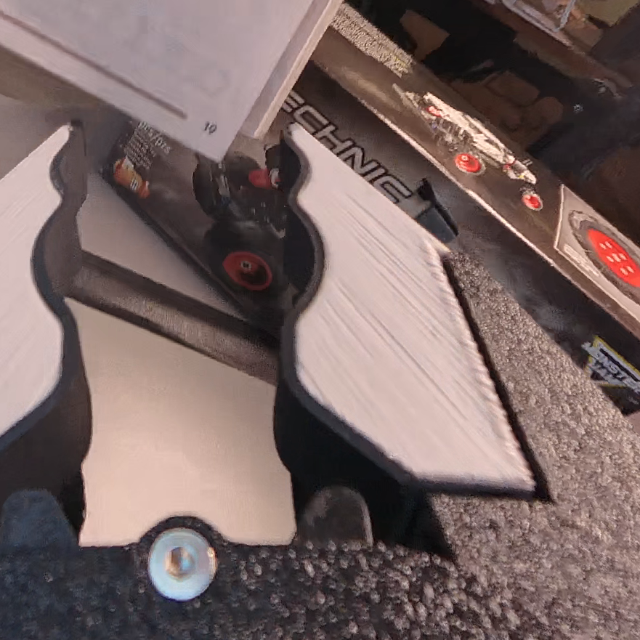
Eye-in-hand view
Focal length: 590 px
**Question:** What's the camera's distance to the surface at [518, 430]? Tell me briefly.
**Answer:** Maybe 7.9 cm.

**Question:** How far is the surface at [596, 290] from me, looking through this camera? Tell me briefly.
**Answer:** Around 27.7 cm.

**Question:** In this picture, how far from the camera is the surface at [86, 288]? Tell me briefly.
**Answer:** I'd say 28.4 cm.

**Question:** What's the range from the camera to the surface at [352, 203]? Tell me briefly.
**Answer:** 10.8 cm, roughly.

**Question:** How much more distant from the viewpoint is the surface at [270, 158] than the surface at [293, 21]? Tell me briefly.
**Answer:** 15.1 cm behind.

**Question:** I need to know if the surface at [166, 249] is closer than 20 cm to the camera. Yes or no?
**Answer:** no

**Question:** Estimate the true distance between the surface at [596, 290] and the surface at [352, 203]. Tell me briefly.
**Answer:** Looks like 19.9 cm.

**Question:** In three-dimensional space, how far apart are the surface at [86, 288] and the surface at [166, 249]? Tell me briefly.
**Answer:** About 6.1 cm, straight-line.

